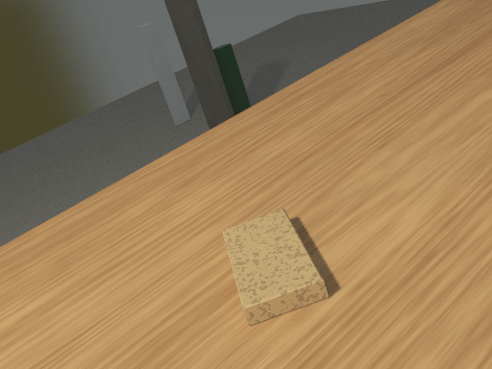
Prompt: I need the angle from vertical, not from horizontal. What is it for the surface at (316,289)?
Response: About 0 degrees.

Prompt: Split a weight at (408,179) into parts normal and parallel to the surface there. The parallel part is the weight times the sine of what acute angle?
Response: About 0 degrees.

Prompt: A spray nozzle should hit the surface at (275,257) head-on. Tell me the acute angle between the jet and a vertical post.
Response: About 0 degrees.

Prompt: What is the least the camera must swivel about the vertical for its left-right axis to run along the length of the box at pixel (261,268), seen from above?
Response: About 81 degrees.

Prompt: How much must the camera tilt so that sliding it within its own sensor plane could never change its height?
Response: About 68 degrees.

